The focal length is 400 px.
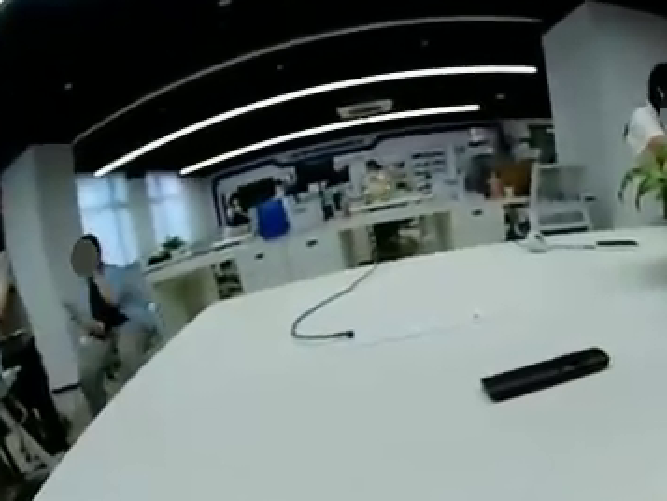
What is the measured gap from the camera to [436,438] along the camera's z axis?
12.67 inches

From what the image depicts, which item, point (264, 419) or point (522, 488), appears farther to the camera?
point (264, 419)

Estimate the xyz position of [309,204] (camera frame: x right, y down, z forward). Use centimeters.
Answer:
(-23.1, -41.3, 358.4)

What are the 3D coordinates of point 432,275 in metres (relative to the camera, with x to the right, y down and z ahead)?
(0.235, 0.059, 0.918)

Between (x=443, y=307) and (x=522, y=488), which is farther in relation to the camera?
(x=443, y=307)

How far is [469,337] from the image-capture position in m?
0.524

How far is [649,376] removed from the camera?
29.8cm

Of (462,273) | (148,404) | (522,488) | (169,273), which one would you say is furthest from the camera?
(169,273)

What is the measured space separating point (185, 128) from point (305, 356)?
15.967 feet

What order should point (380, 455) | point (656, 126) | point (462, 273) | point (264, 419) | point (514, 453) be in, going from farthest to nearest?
point (656, 126)
point (462, 273)
point (264, 419)
point (380, 455)
point (514, 453)

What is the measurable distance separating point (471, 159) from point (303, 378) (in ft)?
10.047

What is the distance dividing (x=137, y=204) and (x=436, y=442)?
5.618 meters

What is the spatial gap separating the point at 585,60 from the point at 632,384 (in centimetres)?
329.3

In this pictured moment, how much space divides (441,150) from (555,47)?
8.260ft

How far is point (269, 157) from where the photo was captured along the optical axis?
579.1 cm

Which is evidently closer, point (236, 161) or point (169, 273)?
point (169, 273)

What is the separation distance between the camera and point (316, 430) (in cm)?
39.1

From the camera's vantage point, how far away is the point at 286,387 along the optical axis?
0.515 metres

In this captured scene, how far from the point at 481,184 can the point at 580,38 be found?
1.595 metres

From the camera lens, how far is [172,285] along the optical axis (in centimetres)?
354.2

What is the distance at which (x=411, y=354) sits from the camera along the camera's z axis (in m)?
0.520

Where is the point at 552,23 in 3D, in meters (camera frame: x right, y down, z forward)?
(1.812, -2.334, 2.961)

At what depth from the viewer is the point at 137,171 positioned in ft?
17.136
